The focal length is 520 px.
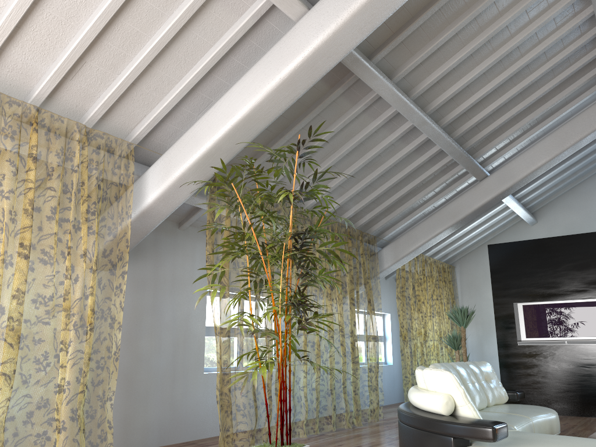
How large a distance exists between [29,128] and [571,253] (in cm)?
939

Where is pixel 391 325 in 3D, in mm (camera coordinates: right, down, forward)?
(1766, 1919, 9695)

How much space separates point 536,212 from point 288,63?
767 centimetres

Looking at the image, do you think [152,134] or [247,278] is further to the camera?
[247,278]

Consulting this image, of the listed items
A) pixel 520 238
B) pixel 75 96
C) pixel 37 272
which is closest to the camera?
pixel 75 96

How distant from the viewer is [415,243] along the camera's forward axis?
296 inches

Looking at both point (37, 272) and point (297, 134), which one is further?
point (37, 272)

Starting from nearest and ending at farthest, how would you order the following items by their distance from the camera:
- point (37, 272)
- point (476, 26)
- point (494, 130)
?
point (476, 26)
point (494, 130)
point (37, 272)

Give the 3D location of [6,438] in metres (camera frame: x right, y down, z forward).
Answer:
(-4.44, 3.28, 7.87)

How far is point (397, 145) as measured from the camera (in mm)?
6086

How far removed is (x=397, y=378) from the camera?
956cm

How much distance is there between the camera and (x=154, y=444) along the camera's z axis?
5.04m

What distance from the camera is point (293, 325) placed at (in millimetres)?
3975

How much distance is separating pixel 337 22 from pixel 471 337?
8.04m

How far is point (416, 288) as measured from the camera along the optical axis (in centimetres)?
1752

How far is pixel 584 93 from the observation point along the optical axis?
6.75 metres

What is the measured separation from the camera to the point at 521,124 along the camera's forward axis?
6.72 m

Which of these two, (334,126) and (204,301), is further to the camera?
(204,301)

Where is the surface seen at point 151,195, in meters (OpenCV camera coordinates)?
(-1.21, -0.23, 4.26)

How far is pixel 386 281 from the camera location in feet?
32.1

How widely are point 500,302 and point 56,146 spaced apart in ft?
26.6

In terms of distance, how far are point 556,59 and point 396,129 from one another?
1946 millimetres

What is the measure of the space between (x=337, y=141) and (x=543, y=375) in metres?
4.94
